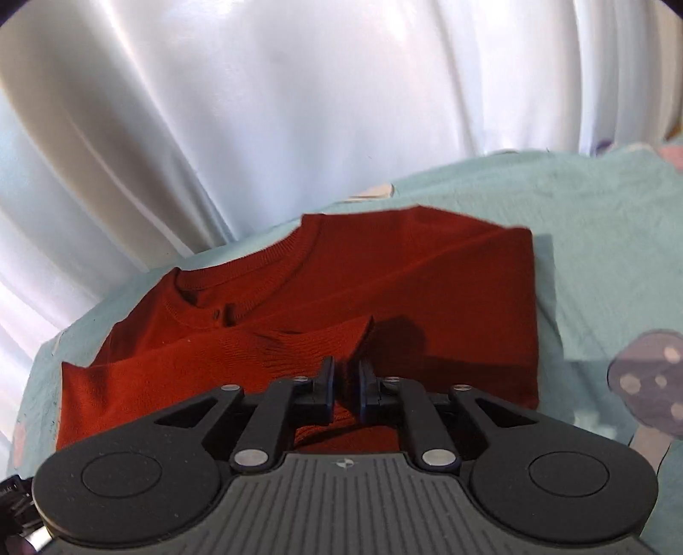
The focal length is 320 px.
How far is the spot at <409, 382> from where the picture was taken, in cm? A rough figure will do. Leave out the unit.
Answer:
10
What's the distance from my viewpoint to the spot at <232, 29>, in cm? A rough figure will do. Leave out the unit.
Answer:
21
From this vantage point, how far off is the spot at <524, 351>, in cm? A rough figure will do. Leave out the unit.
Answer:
13
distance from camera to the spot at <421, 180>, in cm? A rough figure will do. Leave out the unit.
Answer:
29
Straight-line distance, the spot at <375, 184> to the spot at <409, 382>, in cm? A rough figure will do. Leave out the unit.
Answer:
31
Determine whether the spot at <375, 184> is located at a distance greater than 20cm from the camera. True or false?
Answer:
true
